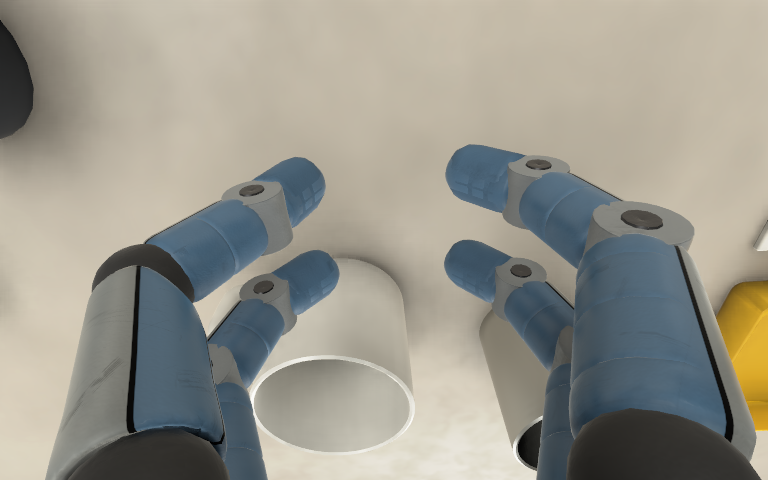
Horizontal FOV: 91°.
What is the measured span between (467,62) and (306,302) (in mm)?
156

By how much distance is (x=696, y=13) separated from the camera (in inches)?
7.62

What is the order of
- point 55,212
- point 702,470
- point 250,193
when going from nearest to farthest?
point 702,470, point 250,193, point 55,212

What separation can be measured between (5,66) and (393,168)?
8.12 inches

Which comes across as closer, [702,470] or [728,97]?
[702,470]

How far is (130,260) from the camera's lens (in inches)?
3.01

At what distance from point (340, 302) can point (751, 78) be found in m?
0.264

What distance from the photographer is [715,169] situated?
240 millimetres

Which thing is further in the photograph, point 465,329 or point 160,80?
point 465,329

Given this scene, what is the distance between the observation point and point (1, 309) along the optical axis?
0.975 feet

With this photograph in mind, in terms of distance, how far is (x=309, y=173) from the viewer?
0.383ft

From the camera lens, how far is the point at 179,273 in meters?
0.080

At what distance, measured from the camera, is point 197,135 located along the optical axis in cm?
22.5

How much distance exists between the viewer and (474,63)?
205 millimetres

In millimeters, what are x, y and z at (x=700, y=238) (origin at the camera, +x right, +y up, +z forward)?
(224, 1, 268)

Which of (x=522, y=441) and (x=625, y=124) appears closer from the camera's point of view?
(x=625, y=124)

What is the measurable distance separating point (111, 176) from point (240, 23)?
0.129 meters

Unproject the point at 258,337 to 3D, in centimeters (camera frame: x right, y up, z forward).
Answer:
(-3.7, -2.9, 11.2)

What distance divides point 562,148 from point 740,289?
0.192 meters

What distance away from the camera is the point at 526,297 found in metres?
0.115

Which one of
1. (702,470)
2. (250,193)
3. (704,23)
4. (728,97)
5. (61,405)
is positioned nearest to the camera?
(702,470)

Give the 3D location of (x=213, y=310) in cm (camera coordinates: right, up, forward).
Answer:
(-13.5, -5.6, 30.0)

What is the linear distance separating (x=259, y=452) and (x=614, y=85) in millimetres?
242
